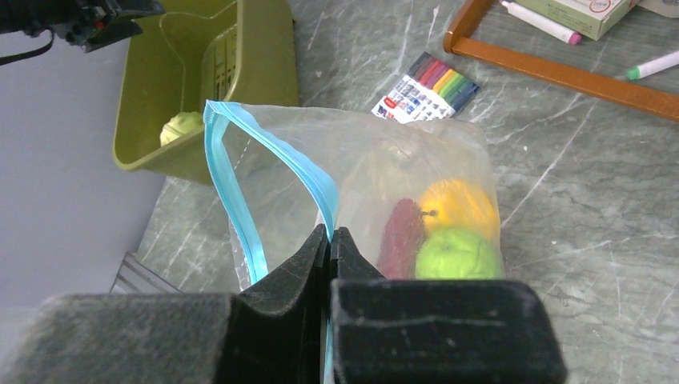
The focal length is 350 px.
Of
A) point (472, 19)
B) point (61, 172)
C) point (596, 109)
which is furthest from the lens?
point (61, 172)

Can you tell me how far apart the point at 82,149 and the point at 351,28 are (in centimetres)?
53.3

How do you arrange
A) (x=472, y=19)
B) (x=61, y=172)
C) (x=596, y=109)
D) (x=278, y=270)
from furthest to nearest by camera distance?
(x=61, y=172) → (x=472, y=19) → (x=596, y=109) → (x=278, y=270)

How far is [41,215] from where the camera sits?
1.970 feet

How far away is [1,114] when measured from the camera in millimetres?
536

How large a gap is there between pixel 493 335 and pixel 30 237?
0.797 metres

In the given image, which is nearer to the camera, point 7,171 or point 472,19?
point 472,19

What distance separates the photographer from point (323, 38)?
1.993ft

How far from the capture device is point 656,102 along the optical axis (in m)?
0.323

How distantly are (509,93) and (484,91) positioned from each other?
0.096ft

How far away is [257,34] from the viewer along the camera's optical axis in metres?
0.474

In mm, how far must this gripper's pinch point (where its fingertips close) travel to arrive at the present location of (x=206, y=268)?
524

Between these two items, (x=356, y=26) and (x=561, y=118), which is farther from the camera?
(x=356, y=26)

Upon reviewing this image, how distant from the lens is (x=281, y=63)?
1.747ft

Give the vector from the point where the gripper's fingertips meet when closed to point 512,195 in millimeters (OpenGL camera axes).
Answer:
(190, 13, -234)

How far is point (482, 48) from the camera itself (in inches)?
16.69

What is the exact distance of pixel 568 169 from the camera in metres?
0.363

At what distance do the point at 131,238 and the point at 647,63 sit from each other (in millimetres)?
876

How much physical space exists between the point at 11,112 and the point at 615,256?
834 millimetres

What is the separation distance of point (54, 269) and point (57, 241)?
0.054 m

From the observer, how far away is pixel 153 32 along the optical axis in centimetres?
65.7

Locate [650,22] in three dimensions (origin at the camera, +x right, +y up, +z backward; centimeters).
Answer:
(31.7, 17.4, -35.8)

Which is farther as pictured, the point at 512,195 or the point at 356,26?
the point at 356,26

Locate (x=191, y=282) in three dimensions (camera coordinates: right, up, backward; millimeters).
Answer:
(-272, -162, -611)

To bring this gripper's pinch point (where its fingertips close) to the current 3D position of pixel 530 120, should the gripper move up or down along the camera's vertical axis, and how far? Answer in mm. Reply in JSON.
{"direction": "up", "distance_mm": 99}

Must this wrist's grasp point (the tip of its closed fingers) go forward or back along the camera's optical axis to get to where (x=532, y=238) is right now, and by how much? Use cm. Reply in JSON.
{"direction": "forward", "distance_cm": 21.3}

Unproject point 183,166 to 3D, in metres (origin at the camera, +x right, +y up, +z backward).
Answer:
(-0.239, 0.035, -0.510)
